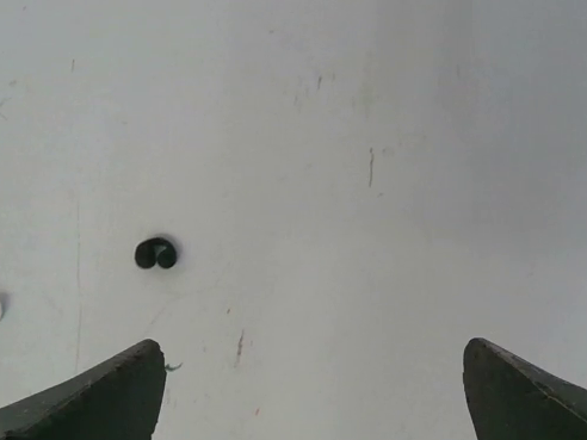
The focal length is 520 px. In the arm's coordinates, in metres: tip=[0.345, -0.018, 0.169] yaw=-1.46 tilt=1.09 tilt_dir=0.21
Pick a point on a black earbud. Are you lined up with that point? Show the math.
Black earbud: at (154, 253)
Spot straight below the gripper: (363, 369)
Error right in the picture ~ -0.134 m
Error up in the picture ~ 0.076 m
Picture right, in the arm's axes = (cos(yaw), sin(yaw)) = (cos(-1.46), sin(-1.46)) = (0.111, -0.994)
Picture up, in the arm's axes = (-sin(yaw), cos(yaw)) = (0.994, 0.111)
Move = error right * picture right + error up * picture up = -0.134 * (0.111, -0.994) + 0.076 * (0.994, 0.111) = (0.061, 0.142) m
New position = tip + move = (0.345, -0.018) + (0.061, 0.142) = (0.406, 0.124) m
Distance to move = sqrt(0.061**2 + 0.142**2) = 0.155 m
Lined up (within 0.02 m)? 0.155 >= 0.02, so no
